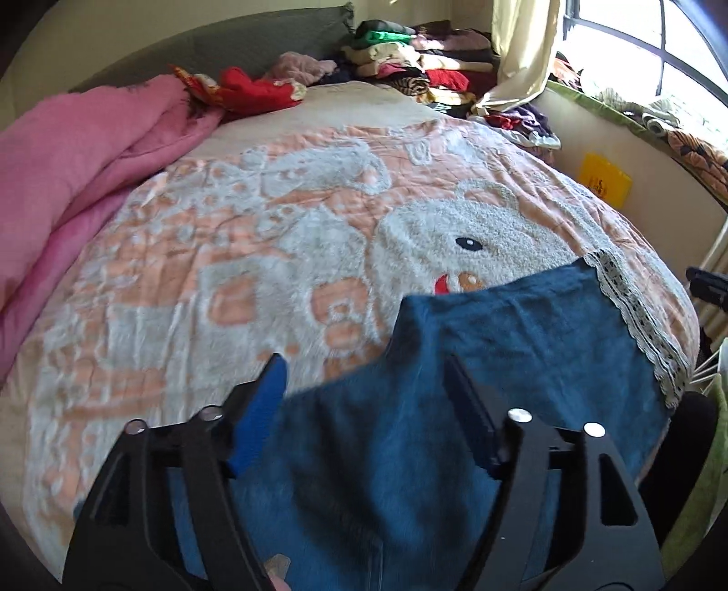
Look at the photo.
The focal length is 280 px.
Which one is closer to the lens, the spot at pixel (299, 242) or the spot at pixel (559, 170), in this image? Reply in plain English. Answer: The closer one is the spot at pixel (299, 242).
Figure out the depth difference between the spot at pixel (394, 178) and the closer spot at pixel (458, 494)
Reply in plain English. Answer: by 249 millimeters
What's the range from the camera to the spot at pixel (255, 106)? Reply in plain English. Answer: It's about 730 millimeters away.
